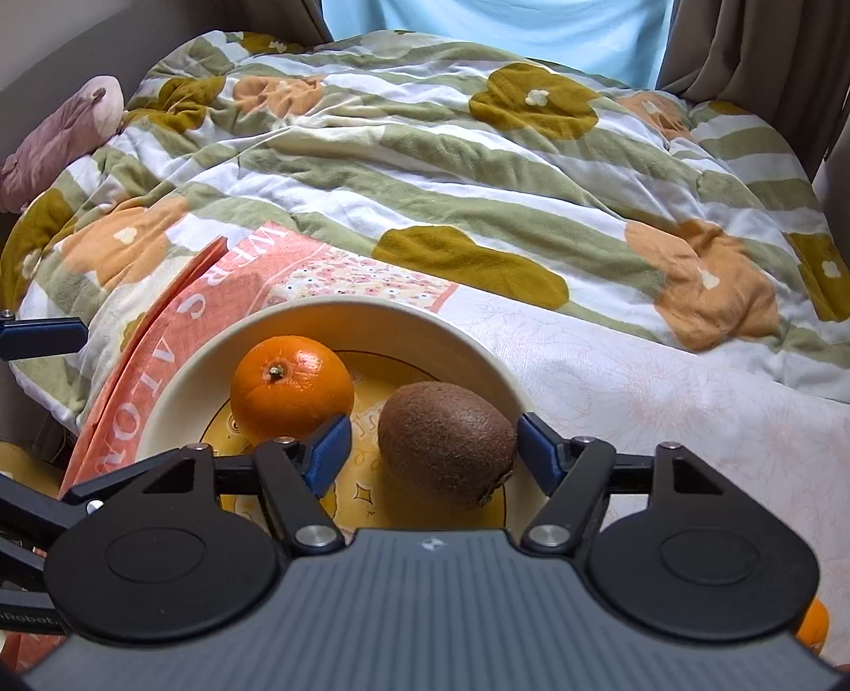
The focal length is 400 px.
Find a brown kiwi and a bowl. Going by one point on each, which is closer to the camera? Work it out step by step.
Brown kiwi: pixel (444, 442), depth ≈ 12.5 cm
Bowl: pixel (411, 344), depth ≈ 19.7 cm
Comparison: 12.5 < 19.7
Closer to the camera: brown kiwi
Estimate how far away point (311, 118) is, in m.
0.695
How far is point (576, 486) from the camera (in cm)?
7.3
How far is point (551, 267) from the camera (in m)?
0.484
